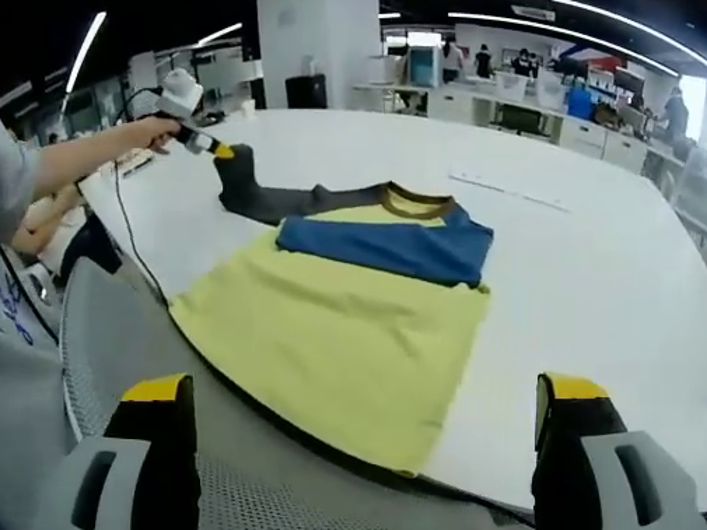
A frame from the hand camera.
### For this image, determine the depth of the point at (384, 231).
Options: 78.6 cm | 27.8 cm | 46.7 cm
46.7 cm

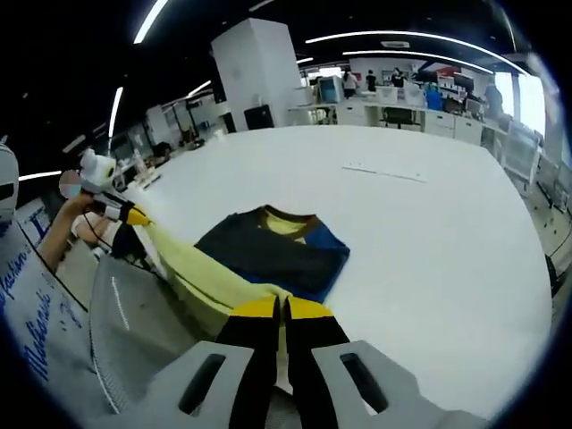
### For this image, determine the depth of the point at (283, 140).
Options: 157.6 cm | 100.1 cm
100.1 cm

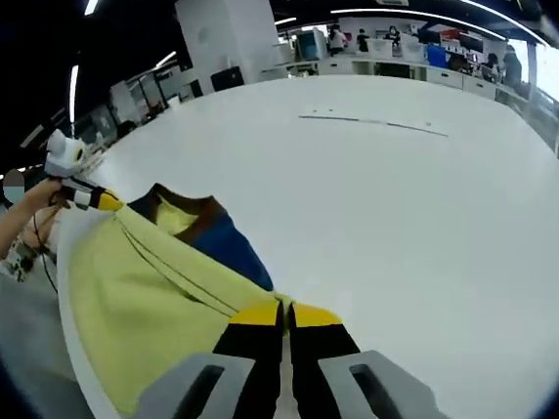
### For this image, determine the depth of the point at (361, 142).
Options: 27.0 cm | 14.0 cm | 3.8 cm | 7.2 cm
27.0 cm

